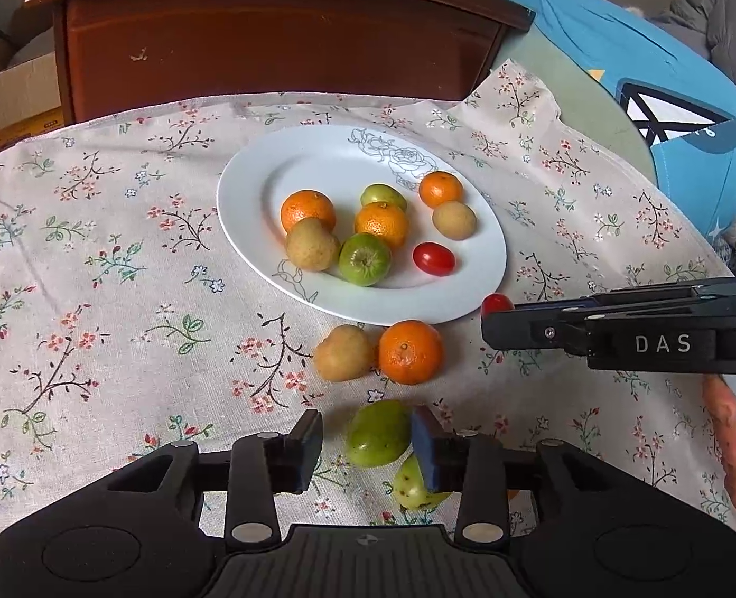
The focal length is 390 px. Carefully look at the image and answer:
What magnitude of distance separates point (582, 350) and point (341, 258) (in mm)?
129

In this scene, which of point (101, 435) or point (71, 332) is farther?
point (71, 332)

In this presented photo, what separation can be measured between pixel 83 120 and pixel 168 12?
118mm

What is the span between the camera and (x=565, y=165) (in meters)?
0.361

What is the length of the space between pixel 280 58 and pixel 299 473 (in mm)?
339

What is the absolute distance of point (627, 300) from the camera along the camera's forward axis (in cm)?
17.3

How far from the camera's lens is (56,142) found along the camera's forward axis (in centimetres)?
23.8

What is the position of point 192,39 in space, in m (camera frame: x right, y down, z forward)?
(-0.142, -0.214, 0.247)

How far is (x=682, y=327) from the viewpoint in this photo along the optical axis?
0.096 metres

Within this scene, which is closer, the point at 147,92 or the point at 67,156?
the point at 67,156

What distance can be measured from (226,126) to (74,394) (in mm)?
240

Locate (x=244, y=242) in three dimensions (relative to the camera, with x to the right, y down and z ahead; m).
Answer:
(-0.069, -0.032, 0.213)

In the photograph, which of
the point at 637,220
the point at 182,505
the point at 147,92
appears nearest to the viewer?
the point at 182,505

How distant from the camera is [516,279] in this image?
0.274 metres

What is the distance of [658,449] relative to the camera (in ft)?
0.676

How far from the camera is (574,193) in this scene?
0.370 meters

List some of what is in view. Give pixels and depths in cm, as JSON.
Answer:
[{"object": "wooden cabinet", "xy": [273, 38], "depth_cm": 28.1}, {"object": "orange", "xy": [410, 352], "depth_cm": 18.3}, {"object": "paler green fruit", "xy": [413, 489], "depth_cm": 15.2}, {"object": "brown fruit", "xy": [343, 353], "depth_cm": 18.0}]

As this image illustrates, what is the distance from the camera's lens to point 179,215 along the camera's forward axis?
23.3 centimetres
